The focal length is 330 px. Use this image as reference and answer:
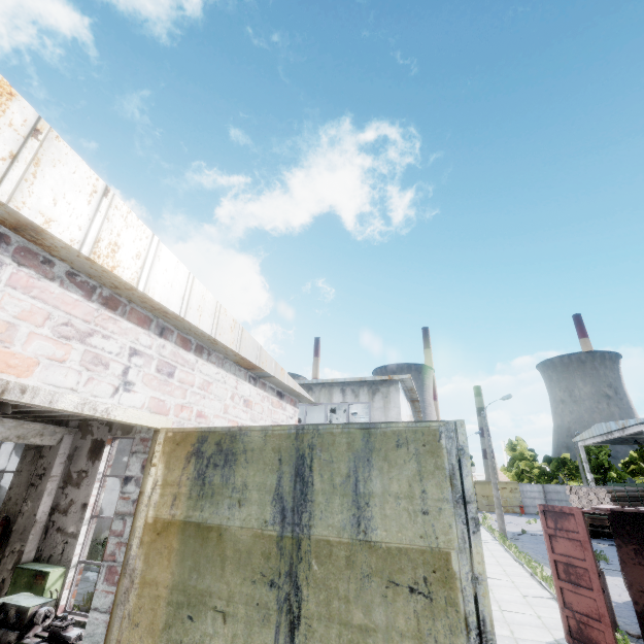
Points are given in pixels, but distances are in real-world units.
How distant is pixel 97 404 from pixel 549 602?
15.5m

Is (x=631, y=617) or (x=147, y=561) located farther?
(x=631, y=617)

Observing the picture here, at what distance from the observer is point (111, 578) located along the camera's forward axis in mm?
2754

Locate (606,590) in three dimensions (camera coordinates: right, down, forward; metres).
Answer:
(7.97, 7.55, 9.14)

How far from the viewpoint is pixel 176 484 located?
9.34 feet

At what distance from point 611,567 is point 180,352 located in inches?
932

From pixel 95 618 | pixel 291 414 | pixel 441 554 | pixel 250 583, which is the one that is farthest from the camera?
pixel 291 414

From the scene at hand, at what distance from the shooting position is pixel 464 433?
216cm

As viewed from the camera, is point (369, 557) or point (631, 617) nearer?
point (369, 557)

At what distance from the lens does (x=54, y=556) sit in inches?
259

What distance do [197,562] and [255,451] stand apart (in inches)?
34.9

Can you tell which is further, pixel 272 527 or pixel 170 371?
pixel 170 371

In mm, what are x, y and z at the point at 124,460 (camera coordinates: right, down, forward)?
(-11290, 7923, 18773)

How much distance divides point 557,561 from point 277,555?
10131 mm

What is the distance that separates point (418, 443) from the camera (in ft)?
7.35

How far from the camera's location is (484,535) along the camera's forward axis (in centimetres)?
2497

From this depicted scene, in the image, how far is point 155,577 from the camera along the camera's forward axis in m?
2.58

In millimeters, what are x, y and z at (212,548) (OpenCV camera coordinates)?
(-830, 1729, 2492)

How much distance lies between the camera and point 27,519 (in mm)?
6854

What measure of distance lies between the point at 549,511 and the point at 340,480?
389 inches

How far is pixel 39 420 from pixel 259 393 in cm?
695

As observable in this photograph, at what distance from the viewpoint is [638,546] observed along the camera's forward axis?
8.40m

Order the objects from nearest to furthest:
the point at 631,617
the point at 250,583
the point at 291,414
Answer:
the point at 250,583 → the point at 291,414 → the point at 631,617
